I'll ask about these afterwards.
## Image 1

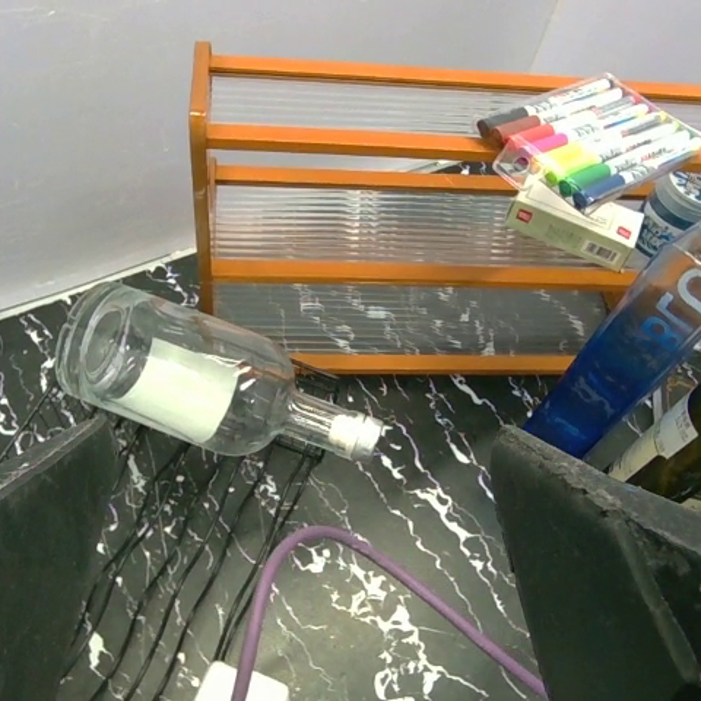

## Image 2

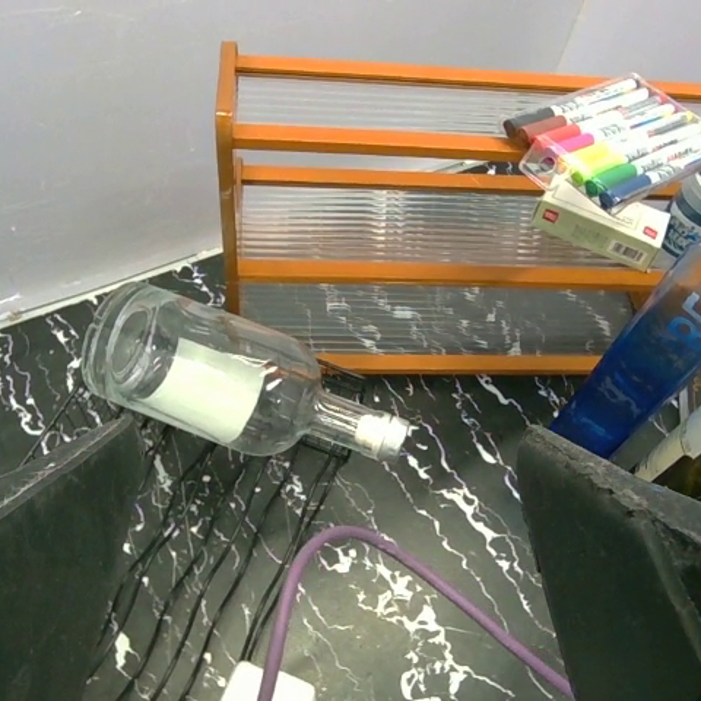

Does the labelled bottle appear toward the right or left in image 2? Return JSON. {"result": "left"}
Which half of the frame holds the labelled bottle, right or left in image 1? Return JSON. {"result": "left"}
